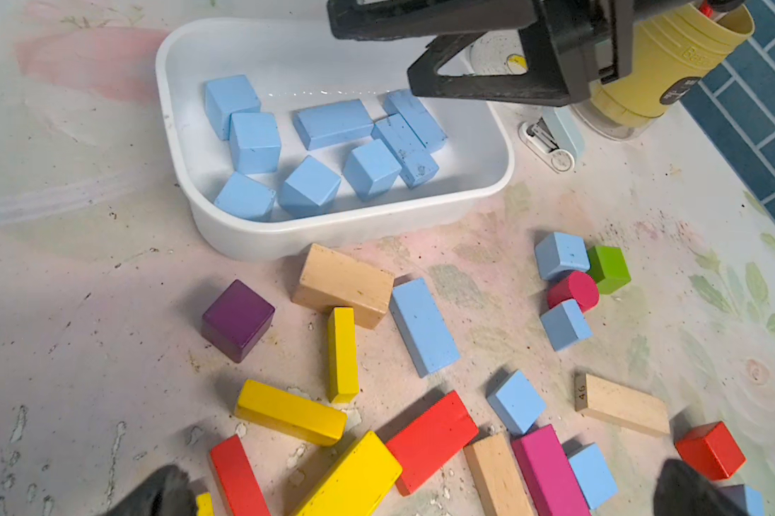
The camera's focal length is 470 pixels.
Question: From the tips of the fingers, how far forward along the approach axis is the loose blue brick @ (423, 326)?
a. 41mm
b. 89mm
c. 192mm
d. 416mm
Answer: c. 192mm

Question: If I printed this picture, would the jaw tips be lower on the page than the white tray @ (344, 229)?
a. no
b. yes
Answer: b. yes

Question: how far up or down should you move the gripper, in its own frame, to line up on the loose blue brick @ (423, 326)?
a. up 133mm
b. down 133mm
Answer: b. down 133mm

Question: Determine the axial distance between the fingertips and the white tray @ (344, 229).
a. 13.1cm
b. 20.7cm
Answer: b. 20.7cm

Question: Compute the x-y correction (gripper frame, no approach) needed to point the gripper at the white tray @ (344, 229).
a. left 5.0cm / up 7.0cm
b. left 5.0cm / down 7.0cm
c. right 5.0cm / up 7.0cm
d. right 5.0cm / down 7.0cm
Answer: b. left 5.0cm / down 7.0cm

